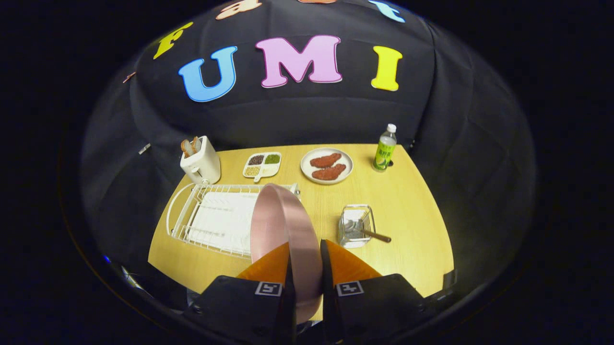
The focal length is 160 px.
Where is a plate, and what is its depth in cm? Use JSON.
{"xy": [323, 151], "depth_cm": 67.9}
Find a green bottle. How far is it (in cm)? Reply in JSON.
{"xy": [386, 145], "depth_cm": 49.4}
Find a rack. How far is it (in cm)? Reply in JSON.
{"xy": [212, 226], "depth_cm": 43.3}
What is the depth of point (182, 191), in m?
0.559
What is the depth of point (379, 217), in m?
0.447
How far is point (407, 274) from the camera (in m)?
0.292
